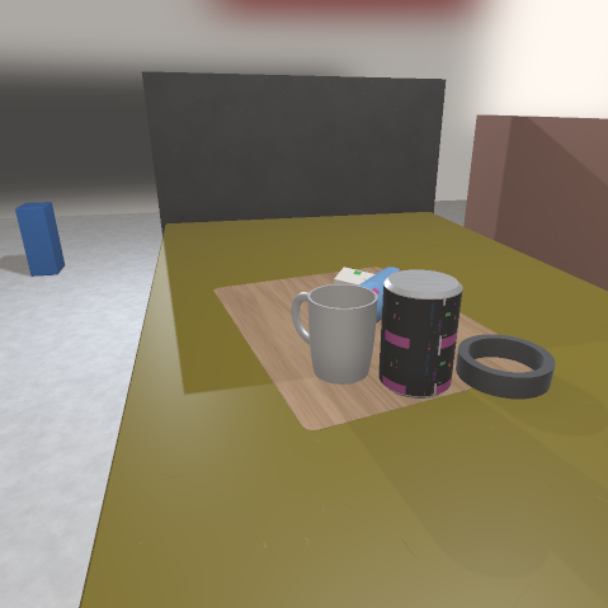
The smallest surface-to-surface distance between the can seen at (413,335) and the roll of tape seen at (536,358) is 1.2 cm.
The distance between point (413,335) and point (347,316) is 6.4 cm.
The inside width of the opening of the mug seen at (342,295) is 6.6 cm.
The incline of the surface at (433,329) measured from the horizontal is 90°.
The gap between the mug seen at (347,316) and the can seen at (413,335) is 0.6 cm.
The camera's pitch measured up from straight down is 68°.
